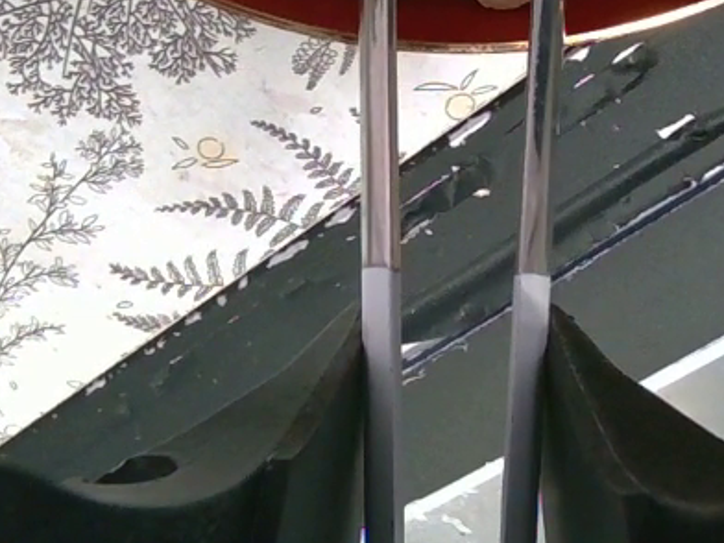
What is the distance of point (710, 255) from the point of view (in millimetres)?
244

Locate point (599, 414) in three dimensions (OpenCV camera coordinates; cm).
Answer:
(2.8, 1.7, 9.0)

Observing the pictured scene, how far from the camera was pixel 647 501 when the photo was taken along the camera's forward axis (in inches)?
2.33

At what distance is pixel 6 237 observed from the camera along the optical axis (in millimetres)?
259

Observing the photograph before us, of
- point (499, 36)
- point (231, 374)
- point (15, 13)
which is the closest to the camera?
point (499, 36)

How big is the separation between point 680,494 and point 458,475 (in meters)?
0.256

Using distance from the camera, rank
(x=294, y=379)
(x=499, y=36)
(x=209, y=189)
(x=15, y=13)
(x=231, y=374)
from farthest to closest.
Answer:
(x=231, y=374) > (x=209, y=189) > (x=15, y=13) > (x=499, y=36) > (x=294, y=379)

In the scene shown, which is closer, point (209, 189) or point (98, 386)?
point (209, 189)

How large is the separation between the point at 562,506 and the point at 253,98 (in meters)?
0.151

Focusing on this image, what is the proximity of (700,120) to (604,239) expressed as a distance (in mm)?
48

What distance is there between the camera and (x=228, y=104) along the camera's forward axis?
0.743 ft

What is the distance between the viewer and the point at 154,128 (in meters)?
0.233

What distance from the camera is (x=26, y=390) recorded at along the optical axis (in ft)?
0.980

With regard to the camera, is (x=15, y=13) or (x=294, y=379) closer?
(x=294, y=379)

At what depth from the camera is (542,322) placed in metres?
0.117

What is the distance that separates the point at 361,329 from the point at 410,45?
0.086m

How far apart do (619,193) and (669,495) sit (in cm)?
18.7

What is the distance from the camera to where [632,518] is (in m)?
0.063

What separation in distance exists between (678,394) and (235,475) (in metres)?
0.246

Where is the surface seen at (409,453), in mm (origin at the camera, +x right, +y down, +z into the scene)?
(19, 68, 305)

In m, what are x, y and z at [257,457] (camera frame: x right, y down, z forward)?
(-0.010, 0.018, 0.082)

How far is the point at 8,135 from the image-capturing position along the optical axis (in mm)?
237

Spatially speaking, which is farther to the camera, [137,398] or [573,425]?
[137,398]
